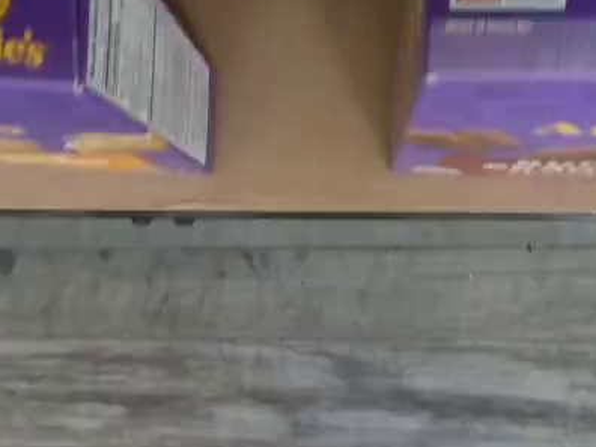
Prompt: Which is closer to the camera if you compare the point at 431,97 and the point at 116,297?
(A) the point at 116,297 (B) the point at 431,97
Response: (B) the point at 431,97

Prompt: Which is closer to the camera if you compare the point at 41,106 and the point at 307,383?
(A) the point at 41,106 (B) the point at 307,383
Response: (A) the point at 41,106

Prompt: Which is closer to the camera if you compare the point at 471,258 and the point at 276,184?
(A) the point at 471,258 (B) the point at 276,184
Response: (B) the point at 276,184

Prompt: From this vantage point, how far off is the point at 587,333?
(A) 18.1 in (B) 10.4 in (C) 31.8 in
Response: (A) 18.1 in

